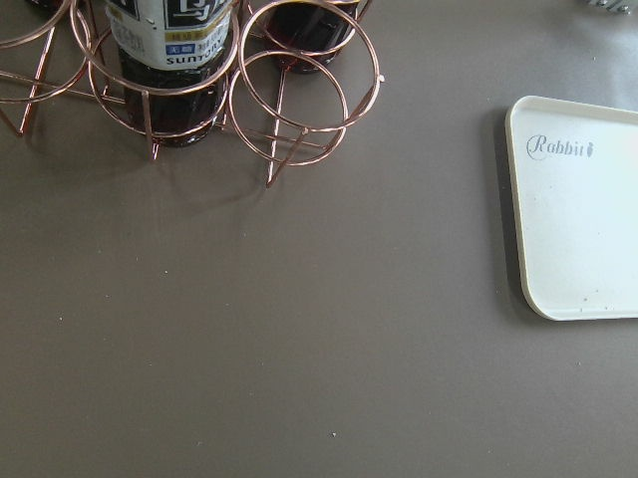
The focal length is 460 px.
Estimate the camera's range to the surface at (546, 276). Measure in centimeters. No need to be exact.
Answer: 44
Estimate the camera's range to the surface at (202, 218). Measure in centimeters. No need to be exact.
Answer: 35
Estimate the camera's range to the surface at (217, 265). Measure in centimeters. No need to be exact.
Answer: 35
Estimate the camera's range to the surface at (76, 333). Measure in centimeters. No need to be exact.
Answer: 31
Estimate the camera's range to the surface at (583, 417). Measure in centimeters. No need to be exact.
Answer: 43
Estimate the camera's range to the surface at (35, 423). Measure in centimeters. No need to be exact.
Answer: 30
